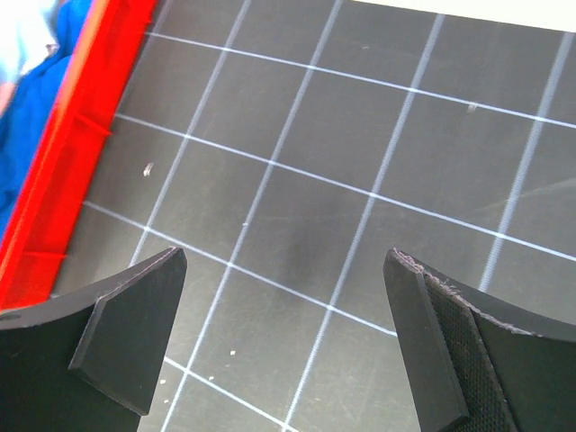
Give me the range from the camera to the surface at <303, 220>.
13 in
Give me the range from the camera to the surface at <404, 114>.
13 in
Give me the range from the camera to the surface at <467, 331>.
3 in
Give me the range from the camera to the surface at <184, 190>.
15 in
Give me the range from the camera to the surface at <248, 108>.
15 in
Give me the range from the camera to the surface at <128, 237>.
15 in
